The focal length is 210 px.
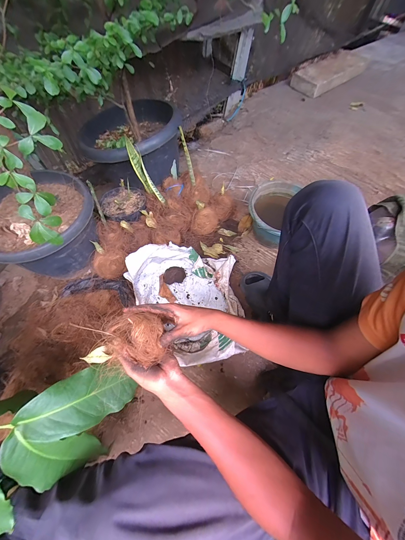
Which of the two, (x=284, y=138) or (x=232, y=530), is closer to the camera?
(x=232, y=530)

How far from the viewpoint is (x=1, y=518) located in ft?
0.955

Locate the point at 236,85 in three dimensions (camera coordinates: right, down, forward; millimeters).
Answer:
(188, -1036, 1165)

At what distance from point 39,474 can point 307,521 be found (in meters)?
0.403

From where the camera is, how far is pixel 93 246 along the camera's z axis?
2.279 ft

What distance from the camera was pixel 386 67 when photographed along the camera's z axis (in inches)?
57.46

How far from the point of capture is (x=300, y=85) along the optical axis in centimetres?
119.0

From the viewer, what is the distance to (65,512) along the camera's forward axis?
30.3 cm

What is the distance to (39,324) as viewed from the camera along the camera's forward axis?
0.652 meters

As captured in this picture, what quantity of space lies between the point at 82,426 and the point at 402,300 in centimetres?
49.2

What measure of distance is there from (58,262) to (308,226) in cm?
67.0

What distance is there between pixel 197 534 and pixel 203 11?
153.6 cm

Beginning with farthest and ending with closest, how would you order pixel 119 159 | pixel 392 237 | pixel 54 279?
pixel 54 279 → pixel 119 159 → pixel 392 237

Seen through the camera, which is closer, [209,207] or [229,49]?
[209,207]

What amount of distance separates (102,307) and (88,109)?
0.744m

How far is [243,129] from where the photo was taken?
1182 millimetres

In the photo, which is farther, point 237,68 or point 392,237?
point 237,68

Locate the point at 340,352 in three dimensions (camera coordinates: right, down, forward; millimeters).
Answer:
(236, 141, 355)

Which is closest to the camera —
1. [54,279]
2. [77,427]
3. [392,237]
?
[77,427]

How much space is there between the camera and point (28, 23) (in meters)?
0.648

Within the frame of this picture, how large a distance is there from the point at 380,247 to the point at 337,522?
616mm

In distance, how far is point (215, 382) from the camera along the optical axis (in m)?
0.624

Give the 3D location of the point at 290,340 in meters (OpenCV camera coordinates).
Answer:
(0.164, 0.132, 0.388)
